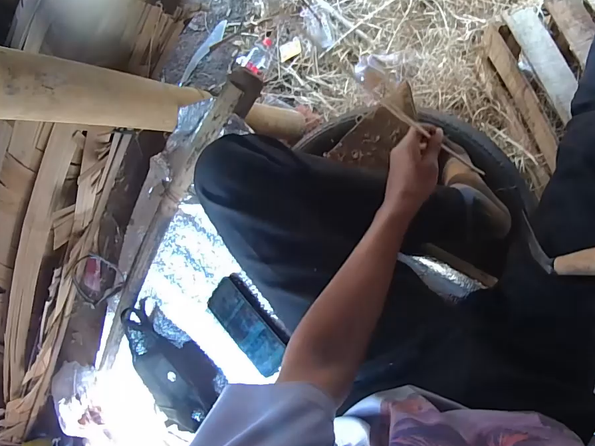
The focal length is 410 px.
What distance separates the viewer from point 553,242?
0.431 metres

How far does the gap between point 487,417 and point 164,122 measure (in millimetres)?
618

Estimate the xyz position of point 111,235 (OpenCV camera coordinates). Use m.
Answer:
(-0.430, 0.038, 0.860)

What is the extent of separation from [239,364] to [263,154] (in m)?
0.413

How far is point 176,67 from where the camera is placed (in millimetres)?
1431

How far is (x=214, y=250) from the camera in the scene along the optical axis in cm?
71.5

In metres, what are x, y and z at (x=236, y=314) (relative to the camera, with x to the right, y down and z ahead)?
(-0.110, 0.155, 0.682)

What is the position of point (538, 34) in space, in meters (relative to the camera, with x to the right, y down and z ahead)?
(0.485, -0.396, 0.676)

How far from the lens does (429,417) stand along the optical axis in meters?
0.314

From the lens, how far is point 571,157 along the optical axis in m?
0.471

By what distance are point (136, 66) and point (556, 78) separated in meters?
0.791

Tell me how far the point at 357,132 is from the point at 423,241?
234mm

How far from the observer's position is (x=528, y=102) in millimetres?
713

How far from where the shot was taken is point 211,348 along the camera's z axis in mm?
737

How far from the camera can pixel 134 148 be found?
82.1 centimetres

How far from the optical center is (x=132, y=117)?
59.5 cm
